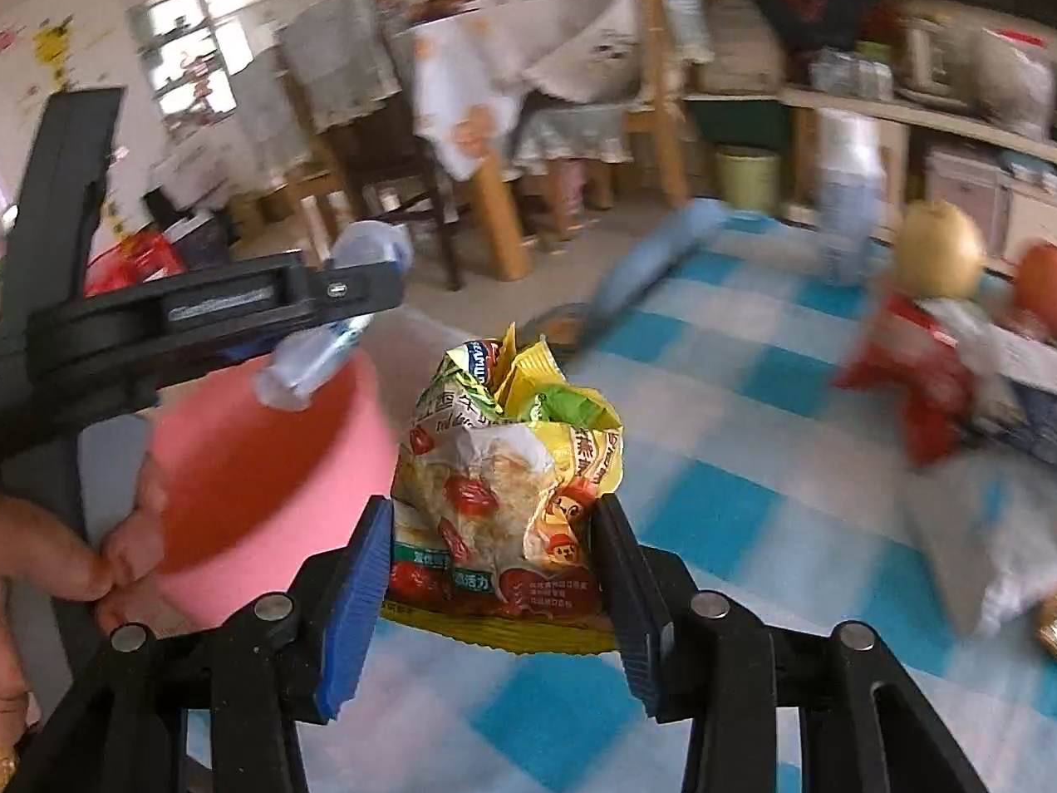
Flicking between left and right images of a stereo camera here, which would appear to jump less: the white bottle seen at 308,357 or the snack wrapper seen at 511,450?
The white bottle.
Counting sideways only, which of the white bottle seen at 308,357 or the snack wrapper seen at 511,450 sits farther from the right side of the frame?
The white bottle.
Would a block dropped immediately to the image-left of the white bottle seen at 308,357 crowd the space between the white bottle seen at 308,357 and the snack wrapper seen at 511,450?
No.
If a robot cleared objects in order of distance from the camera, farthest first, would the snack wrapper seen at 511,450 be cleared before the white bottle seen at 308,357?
No.
